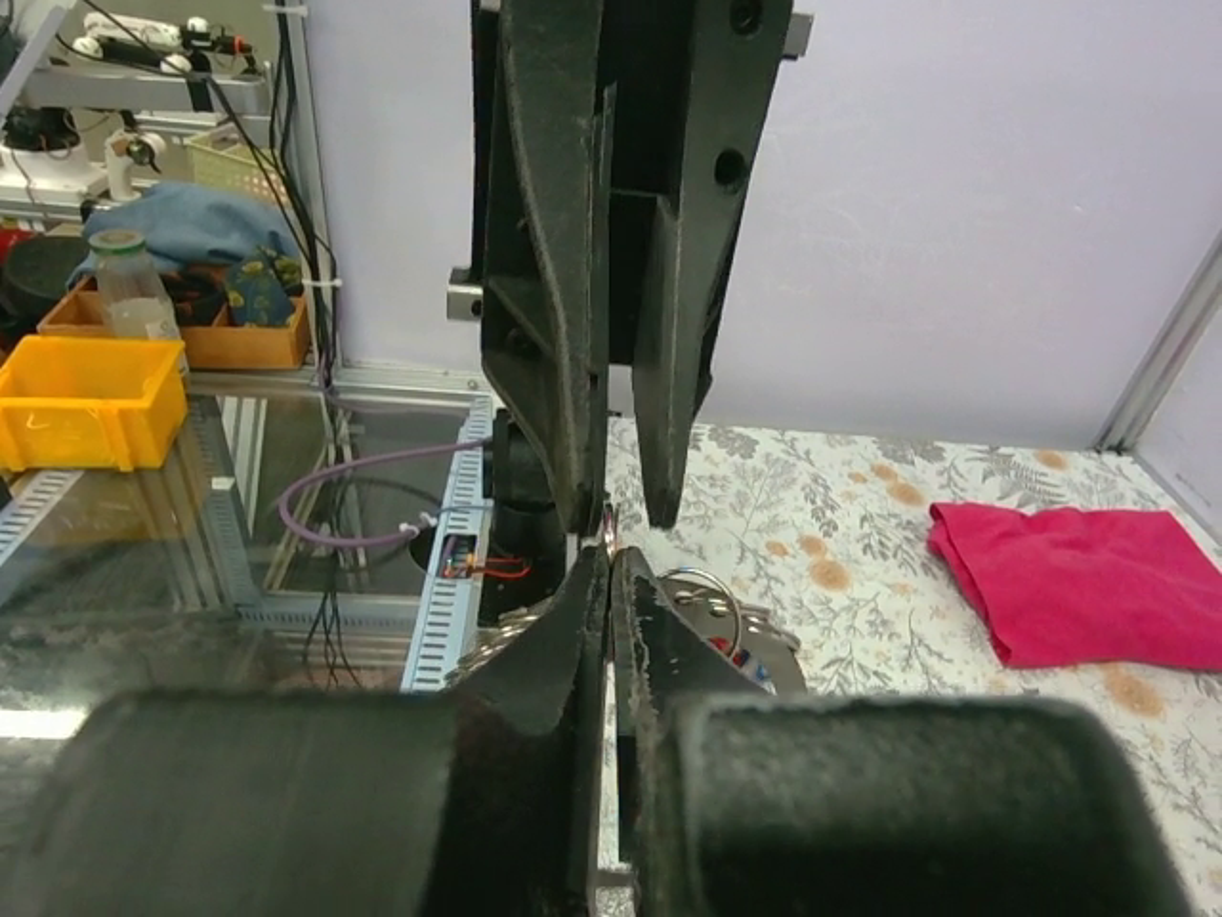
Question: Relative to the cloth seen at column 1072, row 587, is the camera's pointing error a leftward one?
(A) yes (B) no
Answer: (A) yes

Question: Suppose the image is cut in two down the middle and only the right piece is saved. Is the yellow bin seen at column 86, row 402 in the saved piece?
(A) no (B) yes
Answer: (A) no

